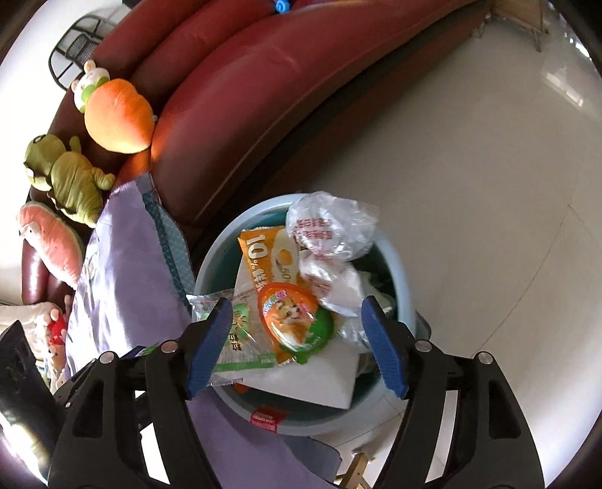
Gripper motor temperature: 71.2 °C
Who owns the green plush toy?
The photo can't show who owns it.

How far into the scene is the orange egg package near (290, 316), counting from the camera? A rough figure will do.
around 166 millimetres

what is distance of the bin near (205, 267) to the camera
A rough figure will do.
around 254 millimetres

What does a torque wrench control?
How tightly a fastener is turned

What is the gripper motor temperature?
The gripper motor temperature is 71.2 °C.

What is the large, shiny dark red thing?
A sofa

Compare the depth of the red leather sofa near (245, 94) and the green-white wrapper near (241, 327). Which is farther?
the red leather sofa

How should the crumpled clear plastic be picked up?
Pinch a loose fold gently

